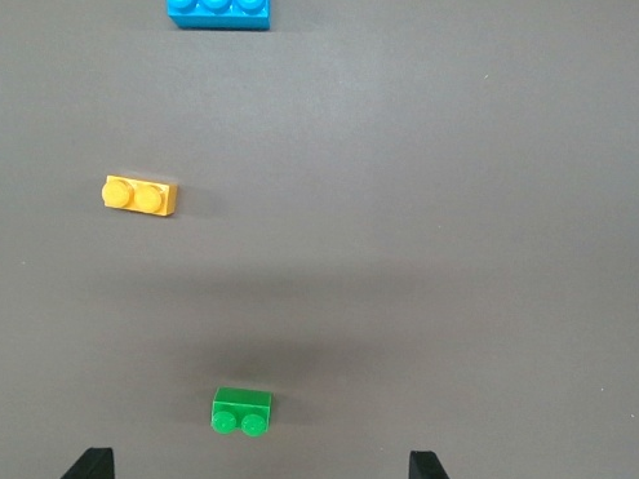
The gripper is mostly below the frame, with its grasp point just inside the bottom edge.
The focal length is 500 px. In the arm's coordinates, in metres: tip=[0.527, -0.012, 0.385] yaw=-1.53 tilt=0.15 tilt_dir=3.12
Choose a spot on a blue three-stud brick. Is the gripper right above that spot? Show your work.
Blue three-stud brick: at (216, 1)
Where the gripper would land: (289, 245)
Error right in the image ≈ -0.060 m
Error up in the image ≈ 0.235 m
Image right, in the arm's axes = (cos(yaw), sin(yaw)) = (cos(-1.53), sin(-1.53)) = (0.041, -0.999)
Image up, in the arm's axes = (-sin(yaw), cos(yaw)) = (0.999, 0.041)
Move = error right · image right + error up · image up = -0.060 · (0.041, -0.999) + 0.235 · (0.999, 0.041) = (0.232, 0.070) m
Target = tip + move = (0.527, -0.012) + (0.232, 0.070) = (0.759, 0.058) m
Distance to move = √(0.232² + 0.070²) = 0.242 m
Lined up (within 0.02 m)? 0.242 ≥ 0.02, so no
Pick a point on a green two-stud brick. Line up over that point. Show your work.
Green two-stud brick: at (242, 412)
Where the gripper would land: (289, 245)
Error right in the image ≈ -0.055 m
Error up in the image ≈ -0.179 m
Image right, in the arm's axes = (cos(yaw), sin(yaw)) = (cos(-1.53), sin(-1.53)) = (0.041, -0.999)
Image up, in the arm's axes = (-sin(yaw), cos(yaw)) = (0.999, 0.041)
Move = error right · image right + error up · image up = -0.055 · (0.041, -0.999) + (-0.179) · (0.999, 0.041) = (-0.181, 0.048) m
Target = tip + move = (0.527, -0.012) + (-0.181, 0.048) = (0.346, 0.036) m
Distance to move = √((-0.181)² + 0.048²) = 0.187 m
Lined up before moving (within 0.02 m)? 0.187 ≥ 0.02, so no
